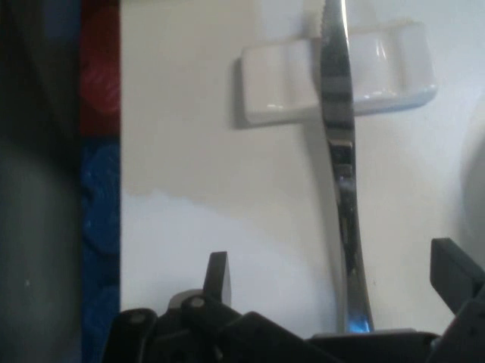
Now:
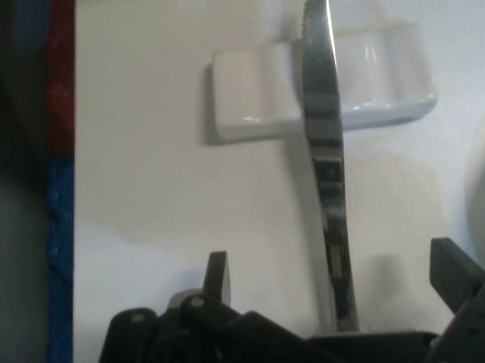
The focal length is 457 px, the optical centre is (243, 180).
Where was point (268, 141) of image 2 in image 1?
[289, 126]
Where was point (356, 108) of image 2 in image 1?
[367, 97]
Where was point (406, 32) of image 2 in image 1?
[412, 30]
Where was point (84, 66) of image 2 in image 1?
[128, 59]
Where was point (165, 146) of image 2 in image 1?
[199, 129]
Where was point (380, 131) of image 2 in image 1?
[388, 117]
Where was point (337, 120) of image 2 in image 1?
[350, 107]
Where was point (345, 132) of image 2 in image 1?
[356, 118]
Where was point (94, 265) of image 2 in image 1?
[139, 230]
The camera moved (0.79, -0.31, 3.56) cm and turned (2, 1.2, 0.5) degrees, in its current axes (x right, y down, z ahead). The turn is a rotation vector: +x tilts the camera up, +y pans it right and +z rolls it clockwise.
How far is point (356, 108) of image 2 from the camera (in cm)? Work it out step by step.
In image 1: (367, 97)
Lens distortion: small
Without the rotation = (367, 97) rotated by (-2, -1.2, -0.5) degrees = (355, 113)
Shift in y = 113 - 108 = 5 px, too small to triangulate
Depth by eye ≈ 21.1 cm
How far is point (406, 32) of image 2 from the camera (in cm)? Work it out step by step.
In image 1: (412, 30)
Lens distortion: small
Without the rotation = (412, 30) rotated by (-2, -1.2, -0.5) degrees = (398, 47)
Shift in y = 47 - 32 = 15 px
Pixels from centre = 47 - 180 = -133 px
Depth = (focal length × move down - pixels from centre × move ahead) / shift = (457 × (-0.31) - (-133) × 3.56) / 15 = (-141.67 - (-473.48)) / 15 = 331.81 / 15 = 22.1 cm
